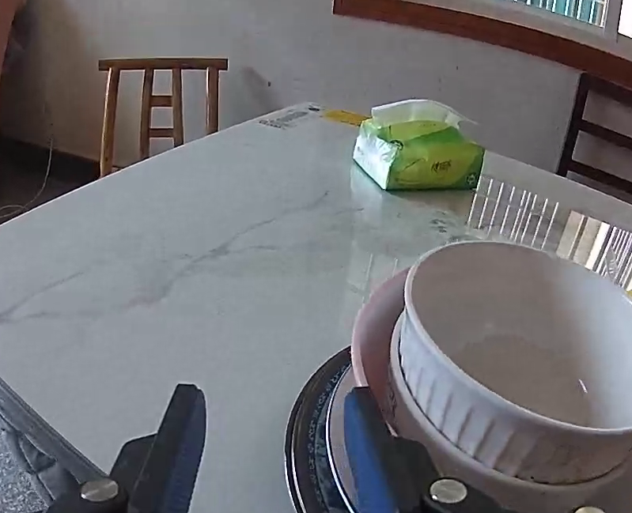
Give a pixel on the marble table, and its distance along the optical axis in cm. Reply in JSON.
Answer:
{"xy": [202, 260], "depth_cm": 37.5}

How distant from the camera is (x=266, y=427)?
0.814 feet

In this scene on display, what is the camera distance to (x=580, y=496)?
12.3 centimetres

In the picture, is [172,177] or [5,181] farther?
[5,181]

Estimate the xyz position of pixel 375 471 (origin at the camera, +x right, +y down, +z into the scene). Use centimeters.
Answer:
(1.2, 4.0, 8.4)

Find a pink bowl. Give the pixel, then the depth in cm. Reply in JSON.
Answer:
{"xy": [376, 331], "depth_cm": 18.5}

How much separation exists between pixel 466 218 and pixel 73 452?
42.4 cm

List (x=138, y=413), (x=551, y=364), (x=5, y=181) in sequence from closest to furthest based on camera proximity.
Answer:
(x=551, y=364) → (x=138, y=413) → (x=5, y=181)

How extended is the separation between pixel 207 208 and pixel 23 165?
207.2 centimetres

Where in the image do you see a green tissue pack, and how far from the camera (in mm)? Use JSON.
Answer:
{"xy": [420, 157], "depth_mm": 515}

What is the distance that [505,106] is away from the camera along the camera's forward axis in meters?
1.146

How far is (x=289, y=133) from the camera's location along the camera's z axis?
671 millimetres

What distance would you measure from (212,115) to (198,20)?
1.134 feet

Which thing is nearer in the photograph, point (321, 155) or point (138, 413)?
point (138, 413)

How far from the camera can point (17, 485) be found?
0.800 metres

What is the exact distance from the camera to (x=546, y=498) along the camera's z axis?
122mm

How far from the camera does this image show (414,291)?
0.551 ft

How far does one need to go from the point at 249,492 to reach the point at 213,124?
1311 millimetres

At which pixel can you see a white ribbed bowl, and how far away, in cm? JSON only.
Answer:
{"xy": [535, 363], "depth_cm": 18.9}

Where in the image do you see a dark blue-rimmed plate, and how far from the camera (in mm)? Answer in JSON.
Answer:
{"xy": [313, 434], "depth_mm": 216}

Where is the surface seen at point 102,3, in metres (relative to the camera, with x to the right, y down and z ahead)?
(-0.776, -0.958, 1.511)

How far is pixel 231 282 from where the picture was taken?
35.6 centimetres
